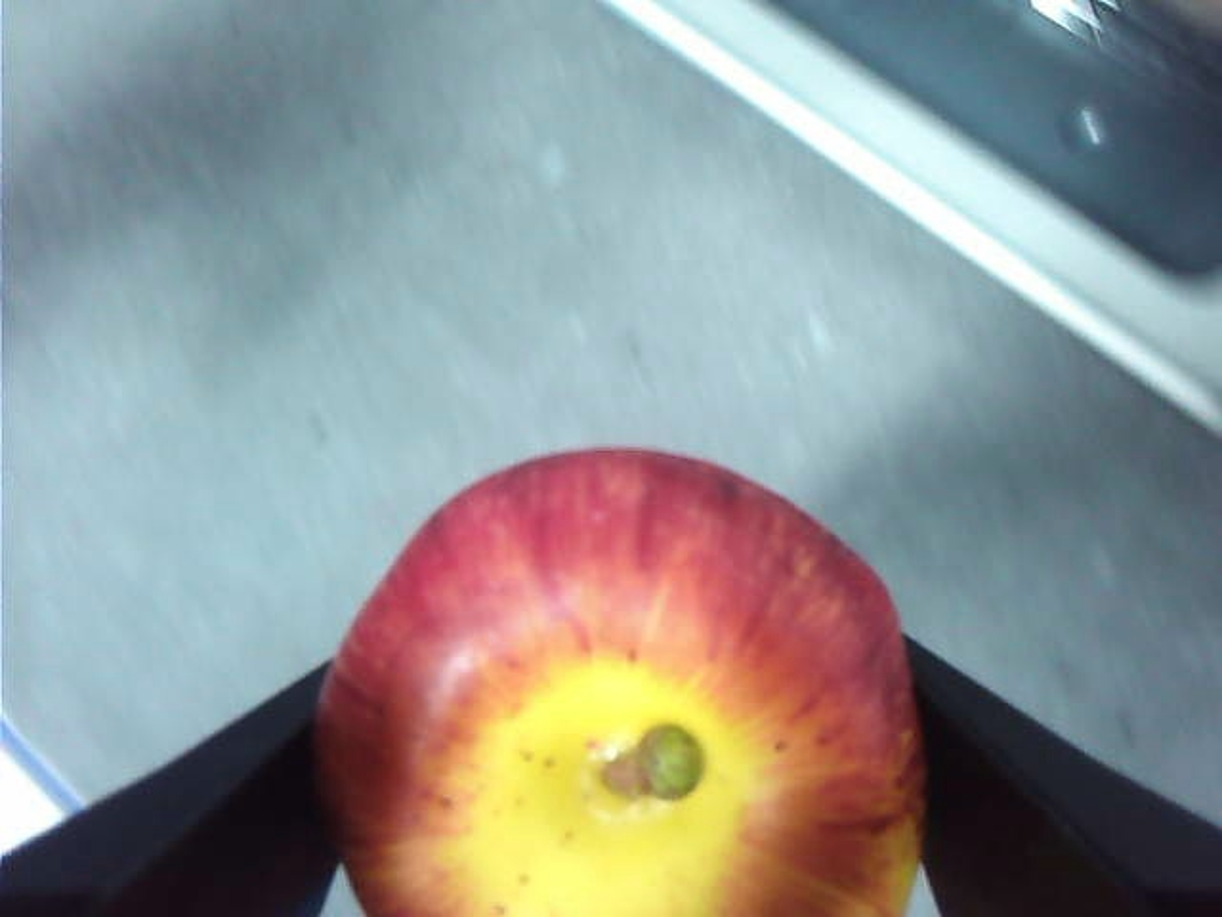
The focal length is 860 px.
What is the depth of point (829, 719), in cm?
8.0
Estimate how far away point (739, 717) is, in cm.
7.9
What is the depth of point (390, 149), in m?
0.336
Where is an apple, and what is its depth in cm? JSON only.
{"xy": [621, 698], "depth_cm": 7.9}
